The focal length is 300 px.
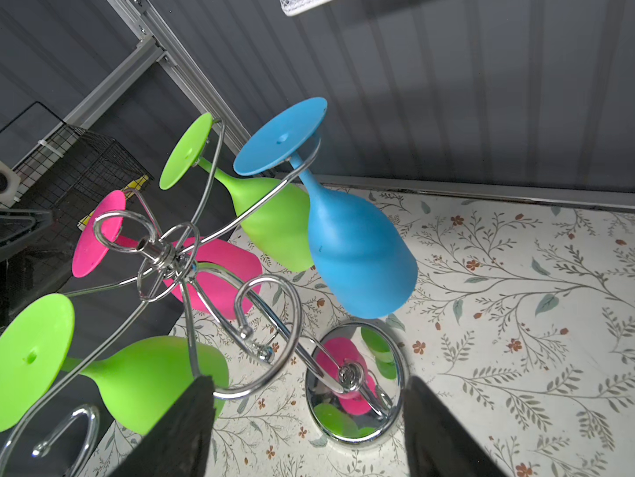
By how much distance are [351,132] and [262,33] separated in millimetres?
219

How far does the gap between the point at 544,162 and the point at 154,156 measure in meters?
0.697

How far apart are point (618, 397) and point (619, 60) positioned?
0.306 metres

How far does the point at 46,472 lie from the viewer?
575 millimetres

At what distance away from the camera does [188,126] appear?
658 mm

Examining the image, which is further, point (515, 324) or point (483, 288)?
point (483, 288)

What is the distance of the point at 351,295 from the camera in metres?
0.252

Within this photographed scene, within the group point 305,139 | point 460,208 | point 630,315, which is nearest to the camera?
point 305,139

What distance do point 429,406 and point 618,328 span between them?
37.7cm

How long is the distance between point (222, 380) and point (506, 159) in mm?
472

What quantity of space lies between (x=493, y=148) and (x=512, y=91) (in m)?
0.095

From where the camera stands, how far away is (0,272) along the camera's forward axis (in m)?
0.263

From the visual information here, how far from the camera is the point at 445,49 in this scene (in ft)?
1.174

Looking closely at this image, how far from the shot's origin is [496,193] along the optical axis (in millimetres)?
468

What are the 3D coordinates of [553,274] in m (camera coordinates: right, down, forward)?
(0.290, 0.041, 0.377)

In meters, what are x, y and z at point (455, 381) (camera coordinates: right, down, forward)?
(0.164, 0.159, 0.369)

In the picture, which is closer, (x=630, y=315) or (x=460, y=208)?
(x=630, y=315)

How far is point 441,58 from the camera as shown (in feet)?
1.212

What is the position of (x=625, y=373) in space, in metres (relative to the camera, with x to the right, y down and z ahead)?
(0.302, 0.122, 0.308)

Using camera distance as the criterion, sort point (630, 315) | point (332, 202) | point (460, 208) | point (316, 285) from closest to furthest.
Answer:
point (332, 202)
point (630, 315)
point (460, 208)
point (316, 285)

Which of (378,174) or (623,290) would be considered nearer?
(623,290)

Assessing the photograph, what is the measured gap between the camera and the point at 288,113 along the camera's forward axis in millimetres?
219

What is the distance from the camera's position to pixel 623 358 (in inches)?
12.36
